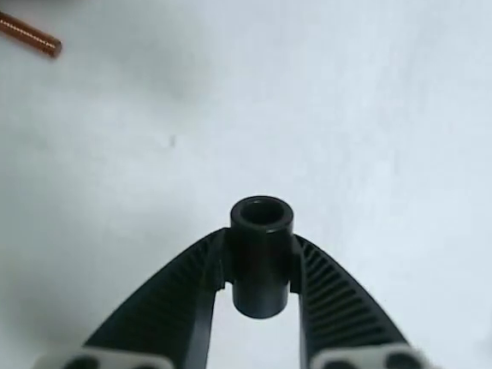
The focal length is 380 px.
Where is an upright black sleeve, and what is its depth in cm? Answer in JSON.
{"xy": [261, 274], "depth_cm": 12.9}
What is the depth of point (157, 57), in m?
0.19
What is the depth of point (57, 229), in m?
0.22
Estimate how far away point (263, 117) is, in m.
0.20
